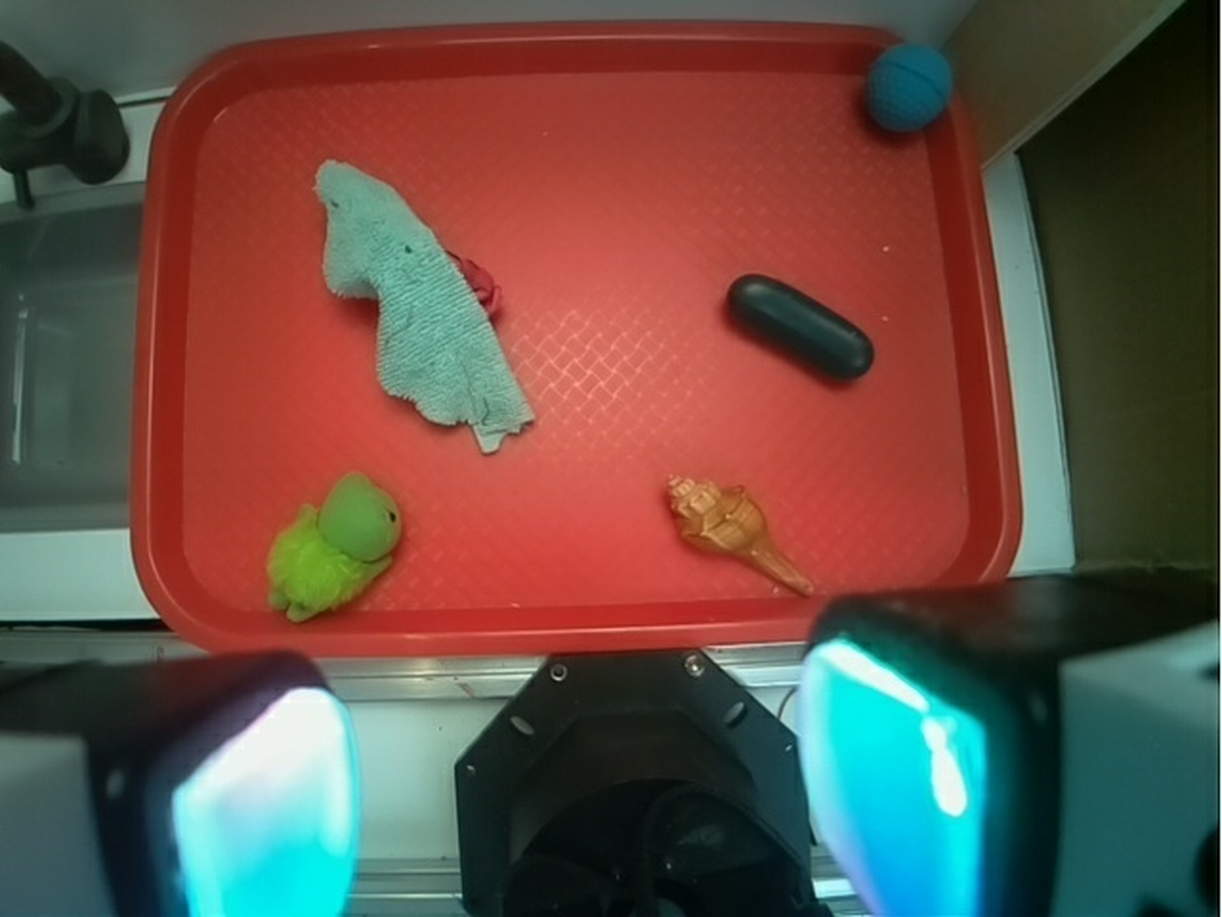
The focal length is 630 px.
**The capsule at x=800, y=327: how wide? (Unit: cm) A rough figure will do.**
I'd say 3 cm.

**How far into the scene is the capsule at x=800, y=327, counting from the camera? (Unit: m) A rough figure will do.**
About 0.28 m from the camera.

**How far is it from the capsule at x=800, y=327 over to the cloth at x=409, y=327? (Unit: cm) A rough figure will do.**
Roughly 17 cm in a straight line.

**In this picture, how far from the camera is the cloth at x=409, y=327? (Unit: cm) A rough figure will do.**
It's 26 cm away.

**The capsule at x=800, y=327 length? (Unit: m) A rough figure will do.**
About 0.07 m, I think.

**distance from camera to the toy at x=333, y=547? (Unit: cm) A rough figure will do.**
Maybe 26 cm.

